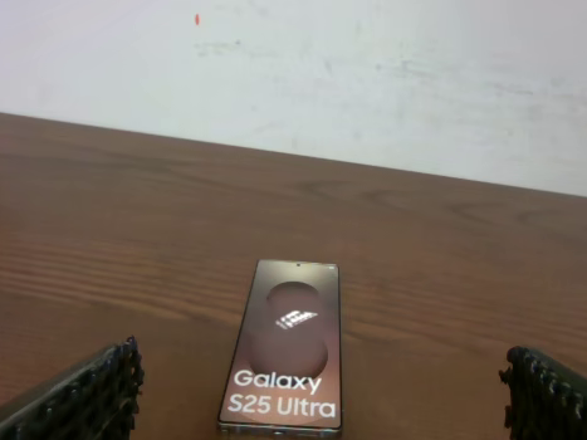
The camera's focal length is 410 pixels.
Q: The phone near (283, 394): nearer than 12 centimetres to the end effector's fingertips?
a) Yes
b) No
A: b)
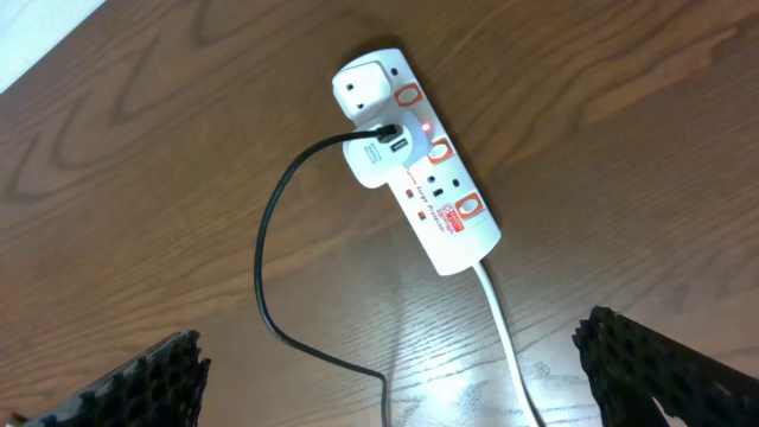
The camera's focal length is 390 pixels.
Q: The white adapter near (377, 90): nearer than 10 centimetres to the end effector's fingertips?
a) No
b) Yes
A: a)
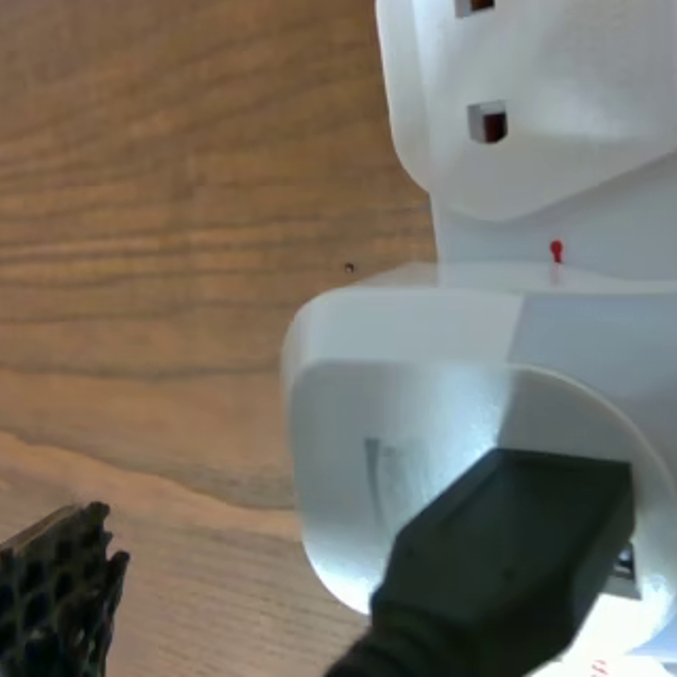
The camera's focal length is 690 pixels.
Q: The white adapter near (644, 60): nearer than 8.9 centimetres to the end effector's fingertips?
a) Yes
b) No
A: a)
